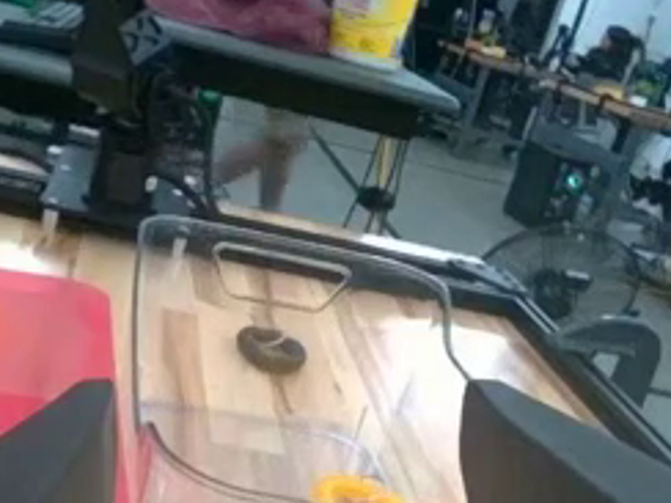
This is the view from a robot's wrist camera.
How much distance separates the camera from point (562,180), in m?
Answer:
about 4.452 m
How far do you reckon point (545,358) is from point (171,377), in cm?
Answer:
about 35.5 cm
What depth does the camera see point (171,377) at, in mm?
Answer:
about 531 mm
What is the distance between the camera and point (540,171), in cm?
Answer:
about 448.4 cm
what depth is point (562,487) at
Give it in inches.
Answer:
about 3.3 in
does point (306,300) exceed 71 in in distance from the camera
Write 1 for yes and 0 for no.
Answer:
0
